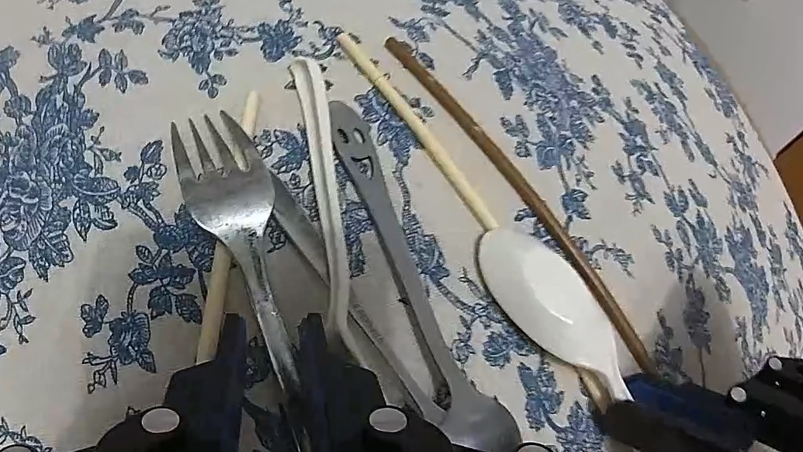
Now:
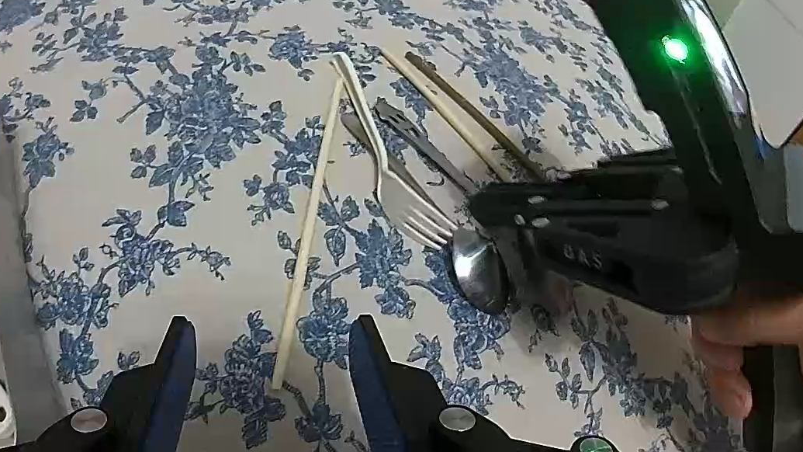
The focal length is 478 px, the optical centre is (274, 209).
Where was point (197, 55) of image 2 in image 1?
[50, 60]
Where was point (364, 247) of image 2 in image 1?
[269, 439]
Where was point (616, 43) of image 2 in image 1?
moved
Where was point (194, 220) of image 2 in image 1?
[4, 377]
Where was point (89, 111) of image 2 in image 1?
out of view
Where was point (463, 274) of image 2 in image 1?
out of view
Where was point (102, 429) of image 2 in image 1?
on the gripper
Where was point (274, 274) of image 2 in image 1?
out of view
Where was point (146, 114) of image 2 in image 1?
out of view
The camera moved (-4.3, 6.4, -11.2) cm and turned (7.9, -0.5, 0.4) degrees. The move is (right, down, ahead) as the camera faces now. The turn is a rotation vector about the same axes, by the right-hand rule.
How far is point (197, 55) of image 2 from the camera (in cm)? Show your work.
Same point in image 1: (50, 60)
Lens distortion: too large to triangulate
Depth by eye ≈ 29.6 cm
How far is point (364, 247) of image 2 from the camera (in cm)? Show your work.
Same point in image 1: (269, 439)
Lens distortion: too large to triangulate
Depth by eye ≈ 22.7 cm
